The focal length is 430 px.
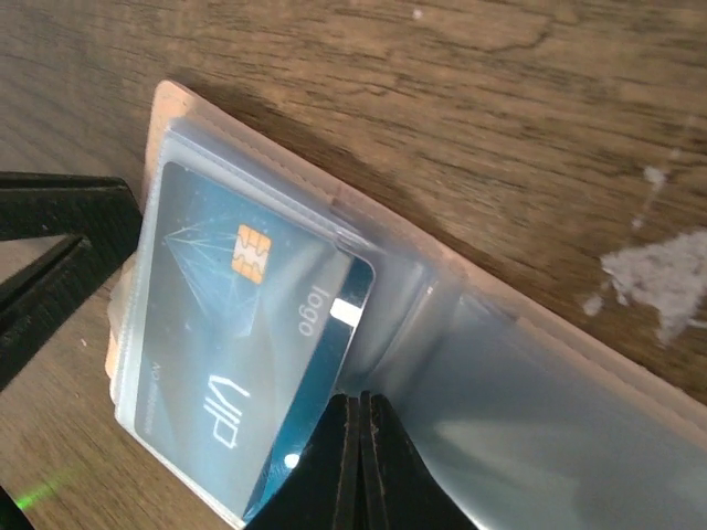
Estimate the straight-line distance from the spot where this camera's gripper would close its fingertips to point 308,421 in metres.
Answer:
0.011

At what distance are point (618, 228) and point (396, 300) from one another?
0.040 metres

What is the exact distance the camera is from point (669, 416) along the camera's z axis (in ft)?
0.222

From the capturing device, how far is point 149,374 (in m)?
0.121

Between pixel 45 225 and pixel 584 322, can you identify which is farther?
pixel 45 225

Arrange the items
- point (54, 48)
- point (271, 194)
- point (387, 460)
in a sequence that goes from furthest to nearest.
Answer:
point (54, 48)
point (271, 194)
point (387, 460)

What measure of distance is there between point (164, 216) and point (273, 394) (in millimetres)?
52

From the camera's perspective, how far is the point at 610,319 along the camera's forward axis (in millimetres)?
71

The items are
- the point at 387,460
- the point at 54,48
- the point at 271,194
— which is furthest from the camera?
the point at 54,48

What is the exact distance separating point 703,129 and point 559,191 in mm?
20

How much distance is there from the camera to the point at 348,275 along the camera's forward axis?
0.283ft

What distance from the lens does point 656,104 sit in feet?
0.204

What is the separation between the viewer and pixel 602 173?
0.221 feet

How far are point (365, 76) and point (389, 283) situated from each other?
0.134 ft

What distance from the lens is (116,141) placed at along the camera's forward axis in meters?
0.130

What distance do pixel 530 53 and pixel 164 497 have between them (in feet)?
0.594

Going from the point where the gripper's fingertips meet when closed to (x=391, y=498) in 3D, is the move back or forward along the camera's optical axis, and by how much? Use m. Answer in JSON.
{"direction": "back", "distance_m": 0.039}

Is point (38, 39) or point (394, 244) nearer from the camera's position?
point (394, 244)

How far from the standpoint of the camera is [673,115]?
61 millimetres

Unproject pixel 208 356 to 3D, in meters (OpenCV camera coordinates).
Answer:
(-0.035, 0.022, 0.106)

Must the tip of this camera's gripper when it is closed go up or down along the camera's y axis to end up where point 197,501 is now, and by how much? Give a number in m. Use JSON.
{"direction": "down", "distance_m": 0.048}

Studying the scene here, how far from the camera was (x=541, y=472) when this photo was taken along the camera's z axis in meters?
0.079

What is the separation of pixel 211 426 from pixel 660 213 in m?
0.107

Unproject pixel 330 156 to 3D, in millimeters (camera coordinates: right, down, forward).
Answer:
(-4, -23, 92)

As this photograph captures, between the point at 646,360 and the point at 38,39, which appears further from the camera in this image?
the point at 38,39

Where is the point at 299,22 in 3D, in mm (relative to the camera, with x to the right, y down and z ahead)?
(-11, -51, 89)

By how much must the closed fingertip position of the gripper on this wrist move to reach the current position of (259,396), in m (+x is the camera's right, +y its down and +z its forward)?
(-0.023, -0.004, 0.005)
